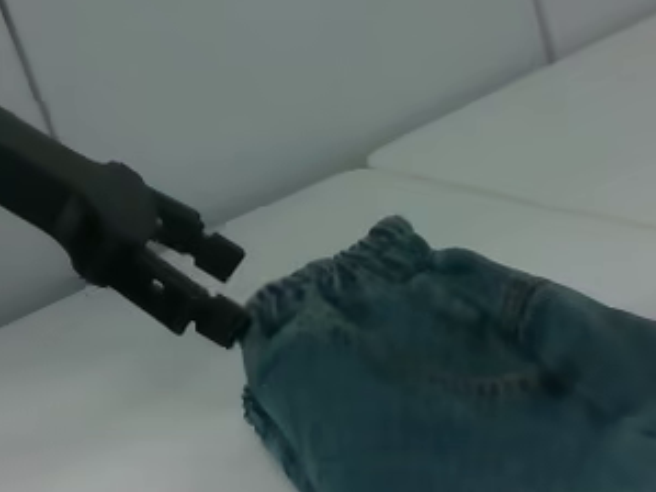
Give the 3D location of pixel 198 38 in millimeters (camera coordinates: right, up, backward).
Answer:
(-92, 148, -938)

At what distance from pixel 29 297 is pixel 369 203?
24.6 centimetres

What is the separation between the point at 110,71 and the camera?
0.912m

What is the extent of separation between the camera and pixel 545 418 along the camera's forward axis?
54.2 centimetres

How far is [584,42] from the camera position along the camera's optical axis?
3.606ft

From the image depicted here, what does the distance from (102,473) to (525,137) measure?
421 mm

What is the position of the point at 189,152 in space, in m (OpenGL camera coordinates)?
(-0.100, 0.067, -0.953)

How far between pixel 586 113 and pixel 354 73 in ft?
0.577

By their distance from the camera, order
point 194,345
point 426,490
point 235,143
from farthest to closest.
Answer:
point 235,143 > point 194,345 > point 426,490

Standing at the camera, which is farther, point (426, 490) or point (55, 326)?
point (55, 326)

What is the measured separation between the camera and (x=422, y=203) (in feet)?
2.863

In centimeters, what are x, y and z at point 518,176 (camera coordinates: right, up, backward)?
(12.3, 4.5, -86.5)

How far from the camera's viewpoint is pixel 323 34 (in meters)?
0.984

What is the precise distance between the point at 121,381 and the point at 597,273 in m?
0.267

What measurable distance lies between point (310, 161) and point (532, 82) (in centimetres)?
19.5

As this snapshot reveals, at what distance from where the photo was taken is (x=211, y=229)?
38.13 inches

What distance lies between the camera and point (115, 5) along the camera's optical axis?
0.905 metres

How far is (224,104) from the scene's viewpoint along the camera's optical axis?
37.72 inches

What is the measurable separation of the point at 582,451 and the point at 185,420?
0.228 metres

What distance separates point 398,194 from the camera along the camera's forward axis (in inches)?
35.72

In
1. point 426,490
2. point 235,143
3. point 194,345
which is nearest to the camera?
point 426,490

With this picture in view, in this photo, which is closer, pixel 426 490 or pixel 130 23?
pixel 426 490

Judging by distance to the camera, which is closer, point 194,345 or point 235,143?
point 194,345
